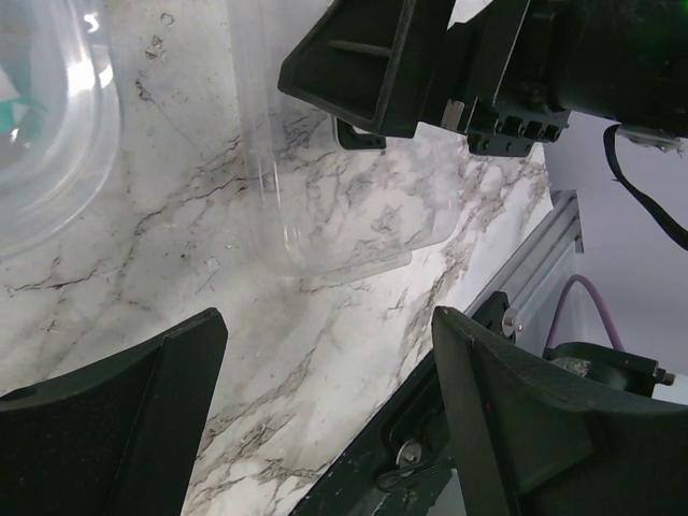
How much more remote from the camera is pixel (x=370, y=321) than pixel (x=182, y=341)?

18.9 centimetres

How much distance separates the camera from pixel (x=66, y=341)?

17.2 centimetres

By what amount is pixel (x=125, y=80) deeper than pixel (x=505, y=345)?

7.4 centimetres

What's the camera's distance to pixel (x=564, y=499)?

6.6 centimetres

